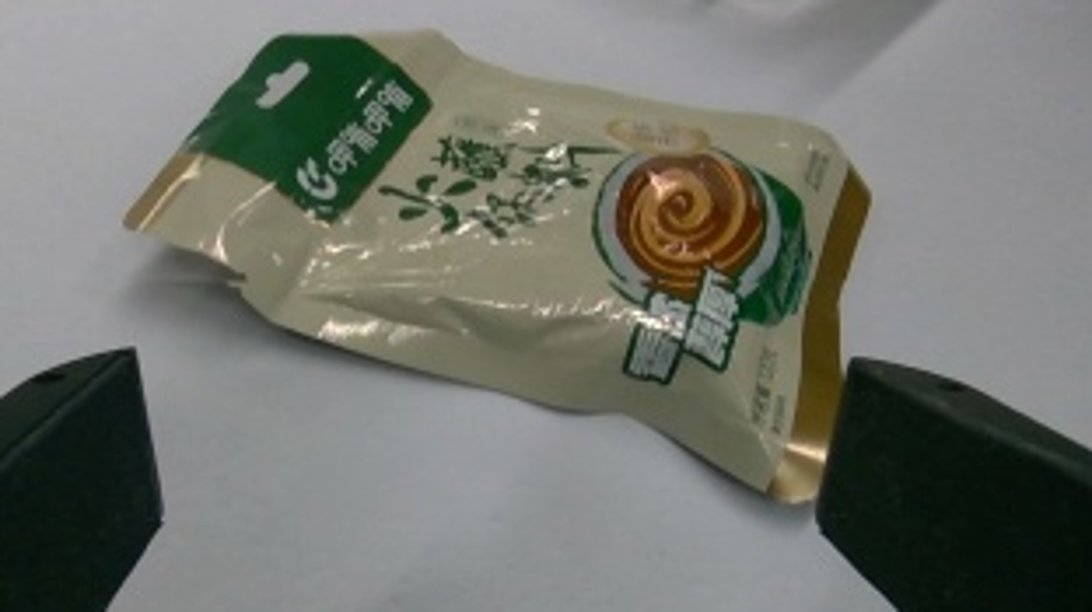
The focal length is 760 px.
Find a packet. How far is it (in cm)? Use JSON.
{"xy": [565, 243], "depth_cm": 18.8}
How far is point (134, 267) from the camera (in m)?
0.20
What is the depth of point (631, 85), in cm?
25.5
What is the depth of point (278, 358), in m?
0.19
